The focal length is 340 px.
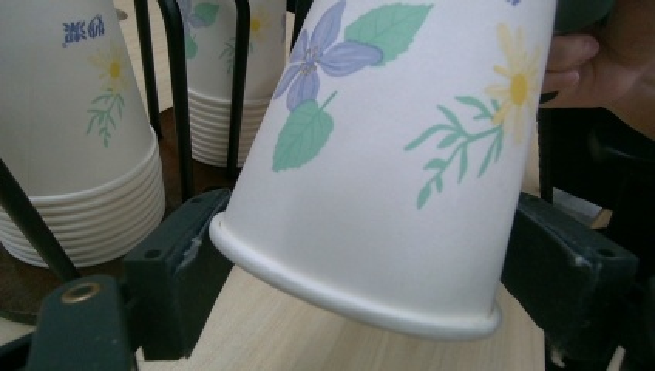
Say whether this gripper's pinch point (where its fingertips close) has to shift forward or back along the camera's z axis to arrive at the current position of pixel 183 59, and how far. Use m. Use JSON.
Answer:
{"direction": "forward", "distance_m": 0.025}

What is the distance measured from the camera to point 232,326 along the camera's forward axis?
16.4 cm

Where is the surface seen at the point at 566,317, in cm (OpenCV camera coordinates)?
(4.6, 2.5, 6.4)

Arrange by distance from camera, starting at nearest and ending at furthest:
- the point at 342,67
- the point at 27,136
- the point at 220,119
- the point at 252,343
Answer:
the point at 342,67 → the point at 27,136 → the point at 252,343 → the point at 220,119

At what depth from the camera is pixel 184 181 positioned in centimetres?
17.8

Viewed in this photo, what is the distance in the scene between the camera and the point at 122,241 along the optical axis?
0.160 meters

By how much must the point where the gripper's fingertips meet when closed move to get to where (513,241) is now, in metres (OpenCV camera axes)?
(0.034, 0.006, -0.036)

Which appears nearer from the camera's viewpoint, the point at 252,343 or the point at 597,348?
the point at 597,348

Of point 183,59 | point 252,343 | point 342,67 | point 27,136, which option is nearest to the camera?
point 342,67

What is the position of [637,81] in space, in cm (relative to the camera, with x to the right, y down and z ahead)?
(17.6, -5.9, 18.9)

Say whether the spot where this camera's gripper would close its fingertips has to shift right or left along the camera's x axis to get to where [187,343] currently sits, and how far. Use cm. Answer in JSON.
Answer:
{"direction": "left", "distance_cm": 3.7}

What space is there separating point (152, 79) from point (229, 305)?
0.144m

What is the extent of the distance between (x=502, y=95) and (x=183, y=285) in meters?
0.068

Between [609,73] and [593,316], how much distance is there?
182 millimetres

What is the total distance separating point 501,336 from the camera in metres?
0.197

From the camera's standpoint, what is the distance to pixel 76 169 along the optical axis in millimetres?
126

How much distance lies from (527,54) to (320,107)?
0.127 ft

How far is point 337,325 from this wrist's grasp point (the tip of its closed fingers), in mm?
92

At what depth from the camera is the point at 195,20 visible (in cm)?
17.1

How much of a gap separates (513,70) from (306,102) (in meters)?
0.037

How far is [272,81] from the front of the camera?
0.204 meters

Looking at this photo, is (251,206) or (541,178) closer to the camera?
(251,206)

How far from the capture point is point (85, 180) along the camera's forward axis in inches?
5.12

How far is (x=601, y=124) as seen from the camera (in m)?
0.337

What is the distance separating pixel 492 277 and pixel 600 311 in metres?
0.019

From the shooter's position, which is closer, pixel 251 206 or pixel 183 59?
pixel 251 206

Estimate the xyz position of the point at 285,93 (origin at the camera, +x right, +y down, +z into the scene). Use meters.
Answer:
(-0.009, -0.019, 0.067)
